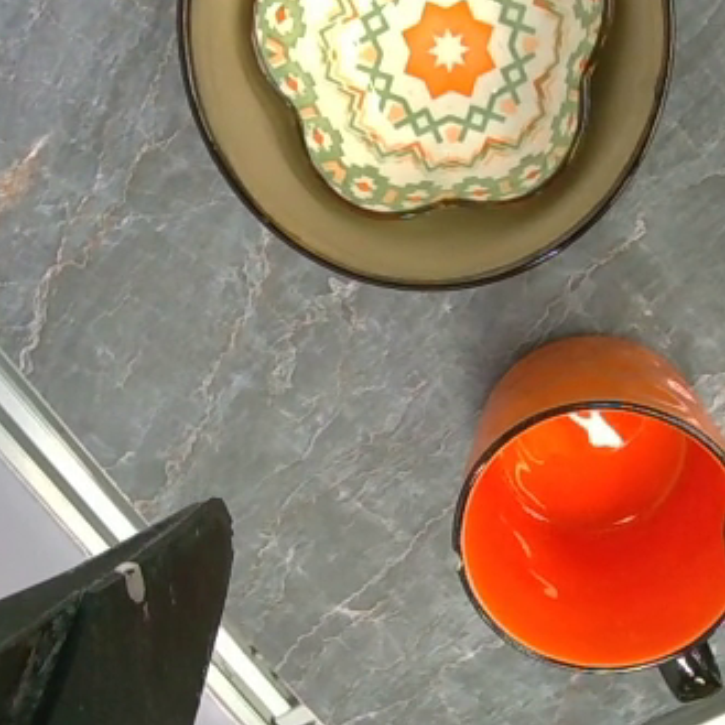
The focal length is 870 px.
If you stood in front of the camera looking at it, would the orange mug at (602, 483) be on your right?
no
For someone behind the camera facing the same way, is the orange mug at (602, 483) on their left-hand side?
no
